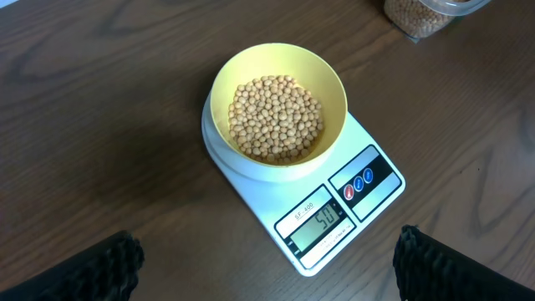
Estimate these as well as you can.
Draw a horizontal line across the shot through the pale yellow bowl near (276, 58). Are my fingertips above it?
no

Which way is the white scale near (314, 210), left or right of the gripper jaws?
right

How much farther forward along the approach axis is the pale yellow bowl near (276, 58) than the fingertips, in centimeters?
20.9

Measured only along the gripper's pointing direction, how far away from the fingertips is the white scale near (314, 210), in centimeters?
14.6

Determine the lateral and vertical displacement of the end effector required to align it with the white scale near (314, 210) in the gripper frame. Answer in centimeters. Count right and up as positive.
4.6, -10.0

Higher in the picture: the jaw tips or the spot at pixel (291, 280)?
the jaw tips

